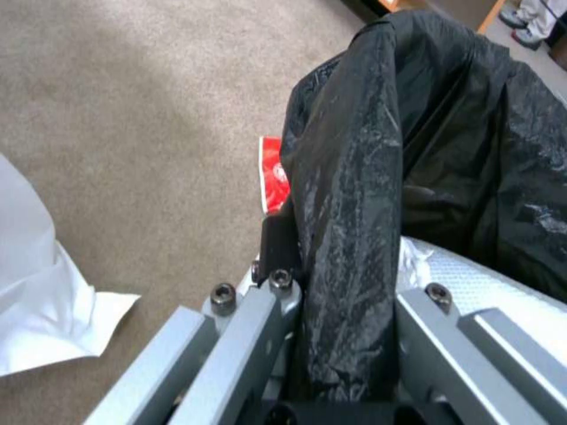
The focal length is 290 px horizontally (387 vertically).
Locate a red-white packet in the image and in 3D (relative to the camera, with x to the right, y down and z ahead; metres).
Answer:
[274,174], at (-0.021, -0.064, 0.644)

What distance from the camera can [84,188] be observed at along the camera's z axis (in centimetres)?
50.7

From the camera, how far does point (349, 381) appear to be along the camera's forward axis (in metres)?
0.08

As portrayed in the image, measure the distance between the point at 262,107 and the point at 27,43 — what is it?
52.0cm

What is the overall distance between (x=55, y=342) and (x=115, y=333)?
8.5cm

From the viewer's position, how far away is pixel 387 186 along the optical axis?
93 millimetres

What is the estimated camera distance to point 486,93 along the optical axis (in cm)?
16.5

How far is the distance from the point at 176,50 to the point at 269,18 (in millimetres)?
395

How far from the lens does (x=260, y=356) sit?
0.08 meters

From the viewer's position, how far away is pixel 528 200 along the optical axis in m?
0.18

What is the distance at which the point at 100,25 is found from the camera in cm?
70.5

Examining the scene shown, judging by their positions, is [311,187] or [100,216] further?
[100,216]

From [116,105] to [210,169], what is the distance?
8.86 inches

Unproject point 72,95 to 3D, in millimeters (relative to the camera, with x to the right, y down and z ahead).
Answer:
(-434, -180, 585)

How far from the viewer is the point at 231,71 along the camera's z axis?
0.80 metres

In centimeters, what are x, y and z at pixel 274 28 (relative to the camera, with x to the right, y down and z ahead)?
(-3.3, -47.9, 99.4)

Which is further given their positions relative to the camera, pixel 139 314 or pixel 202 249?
pixel 202 249
